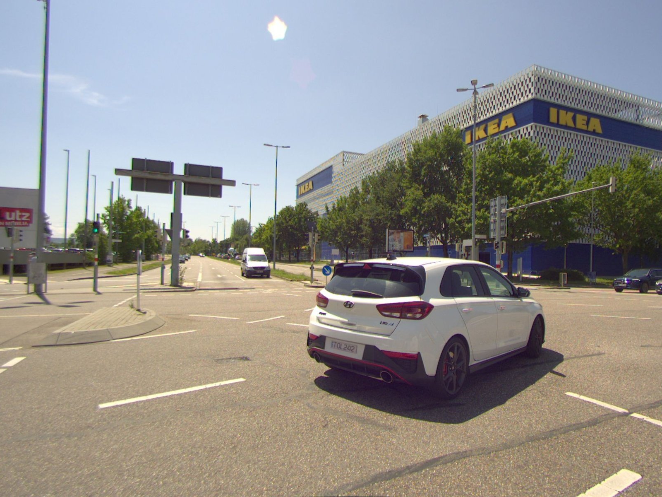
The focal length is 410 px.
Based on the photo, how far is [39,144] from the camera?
61.5 ft

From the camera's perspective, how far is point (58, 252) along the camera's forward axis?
2012 inches

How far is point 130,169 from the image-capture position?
22.5 metres

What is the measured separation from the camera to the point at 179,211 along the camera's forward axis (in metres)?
23.7

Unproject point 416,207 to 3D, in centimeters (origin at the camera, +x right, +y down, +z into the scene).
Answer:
(1146, -521, 5386)

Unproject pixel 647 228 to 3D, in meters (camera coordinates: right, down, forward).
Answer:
(34.99, -2.09, 43.21)

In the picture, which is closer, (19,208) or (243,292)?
(243,292)

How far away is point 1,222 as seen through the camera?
30.7 meters

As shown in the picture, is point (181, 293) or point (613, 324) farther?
point (181, 293)

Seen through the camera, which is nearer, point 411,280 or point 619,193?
point 411,280

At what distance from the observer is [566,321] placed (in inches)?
366

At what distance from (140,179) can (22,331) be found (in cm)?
1730

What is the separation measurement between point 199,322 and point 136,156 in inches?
691

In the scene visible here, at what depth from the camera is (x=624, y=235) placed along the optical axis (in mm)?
43375

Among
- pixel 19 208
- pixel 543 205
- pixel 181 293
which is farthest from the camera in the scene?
pixel 543 205

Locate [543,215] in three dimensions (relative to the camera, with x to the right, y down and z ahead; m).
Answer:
(22.96, -3.43, 42.74)

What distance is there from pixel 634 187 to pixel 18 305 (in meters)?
46.8

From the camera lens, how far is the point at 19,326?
808 centimetres

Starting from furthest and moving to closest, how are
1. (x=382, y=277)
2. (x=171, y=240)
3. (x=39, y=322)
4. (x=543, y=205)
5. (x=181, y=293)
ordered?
(x=543, y=205) > (x=171, y=240) > (x=181, y=293) > (x=39, y=322) > (x=382, y=277)

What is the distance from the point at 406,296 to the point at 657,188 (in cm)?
4777

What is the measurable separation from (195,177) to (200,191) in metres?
0.90

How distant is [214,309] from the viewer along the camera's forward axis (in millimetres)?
11218

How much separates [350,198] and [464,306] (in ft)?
244
